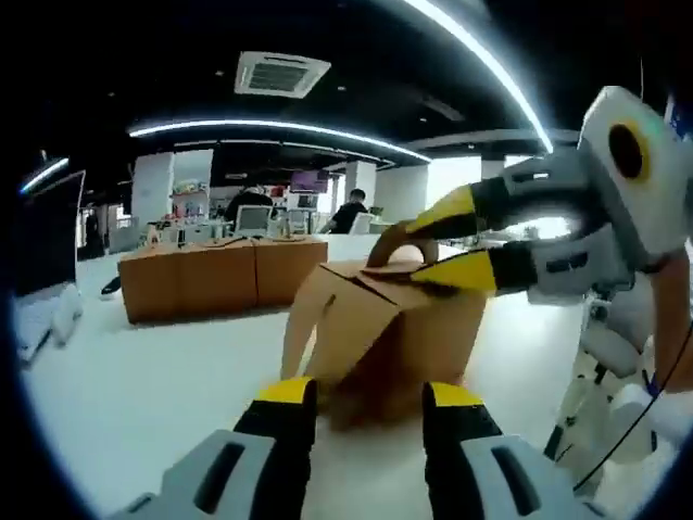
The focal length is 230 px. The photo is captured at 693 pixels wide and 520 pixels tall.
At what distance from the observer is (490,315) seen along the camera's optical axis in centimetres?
27.8

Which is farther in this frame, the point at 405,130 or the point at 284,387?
the point at 405,130

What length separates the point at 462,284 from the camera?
4.20 inches

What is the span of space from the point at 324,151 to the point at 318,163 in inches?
23.27

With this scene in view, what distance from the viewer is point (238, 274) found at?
0.837 feet

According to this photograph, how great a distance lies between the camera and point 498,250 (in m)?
0.10

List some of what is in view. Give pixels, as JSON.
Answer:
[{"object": "brown paper box", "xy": [379, 335]}, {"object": "table", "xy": [140, 390]}]

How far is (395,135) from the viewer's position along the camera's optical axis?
4213 millimetres

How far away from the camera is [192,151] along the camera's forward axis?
119.27 inches

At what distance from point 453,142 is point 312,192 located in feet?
10.06

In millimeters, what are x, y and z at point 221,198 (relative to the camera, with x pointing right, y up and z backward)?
(-3180, 1606, -5037)

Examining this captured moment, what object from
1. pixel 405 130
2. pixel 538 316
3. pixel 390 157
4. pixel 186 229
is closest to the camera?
pixel 538 316

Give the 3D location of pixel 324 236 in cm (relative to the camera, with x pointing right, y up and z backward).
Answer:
(-11.3, 12.1, -115.6)

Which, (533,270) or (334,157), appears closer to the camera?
(533,270)

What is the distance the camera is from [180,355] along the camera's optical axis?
157 millimetres

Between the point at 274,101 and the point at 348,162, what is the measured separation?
111.13 inches

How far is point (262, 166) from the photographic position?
17.654ft

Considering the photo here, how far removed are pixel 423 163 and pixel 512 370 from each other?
17.948 ft
